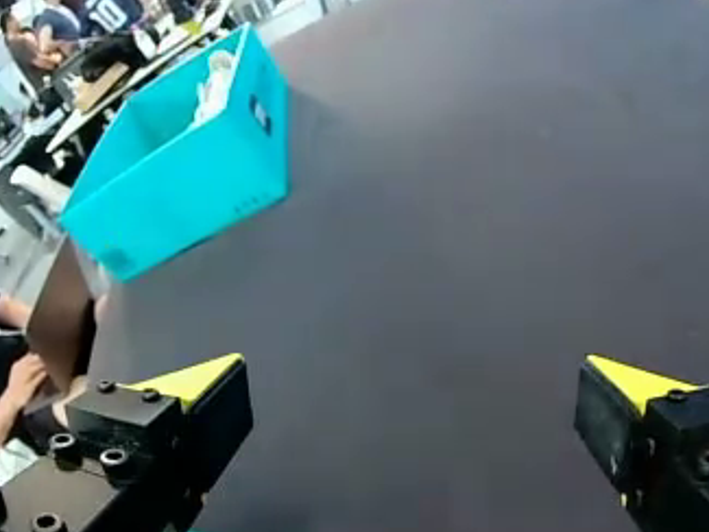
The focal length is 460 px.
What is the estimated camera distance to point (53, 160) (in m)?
2.488

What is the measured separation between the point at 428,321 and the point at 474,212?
115mm

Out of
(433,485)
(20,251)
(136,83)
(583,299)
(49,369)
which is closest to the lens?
(433,485)

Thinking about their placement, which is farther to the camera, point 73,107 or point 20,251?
point 20,251

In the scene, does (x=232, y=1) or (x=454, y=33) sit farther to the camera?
(x=232, y=1)

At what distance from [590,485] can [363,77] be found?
2.088 ft

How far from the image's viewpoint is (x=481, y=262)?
14.70 inches

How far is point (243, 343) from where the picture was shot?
1.458 ft

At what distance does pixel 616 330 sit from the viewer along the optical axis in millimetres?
281

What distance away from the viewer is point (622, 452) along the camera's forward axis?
0.077m

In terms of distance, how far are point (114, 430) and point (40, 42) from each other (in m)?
4.103

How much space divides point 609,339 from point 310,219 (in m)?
0.338

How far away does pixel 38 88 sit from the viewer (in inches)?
104.17

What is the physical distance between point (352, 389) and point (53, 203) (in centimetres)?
225.0

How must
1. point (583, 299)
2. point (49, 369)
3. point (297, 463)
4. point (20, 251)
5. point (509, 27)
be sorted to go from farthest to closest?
point (20, 251)
point (49, 369)
point (509, 27)
point (297, 463)
point (583, 299)

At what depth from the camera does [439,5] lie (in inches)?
29.39

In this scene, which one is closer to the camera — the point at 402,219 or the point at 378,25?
the point at 402,219

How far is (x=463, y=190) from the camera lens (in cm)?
43.2

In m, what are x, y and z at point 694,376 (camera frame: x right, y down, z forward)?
(0.211, 0.081, 0.232)

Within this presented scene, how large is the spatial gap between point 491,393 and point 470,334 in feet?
0.173

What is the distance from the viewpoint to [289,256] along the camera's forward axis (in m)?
0.491

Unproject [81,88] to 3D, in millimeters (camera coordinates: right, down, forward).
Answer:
(-1485, -856, 2014)

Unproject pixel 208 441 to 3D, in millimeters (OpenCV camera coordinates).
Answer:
(-33, 40, 96)
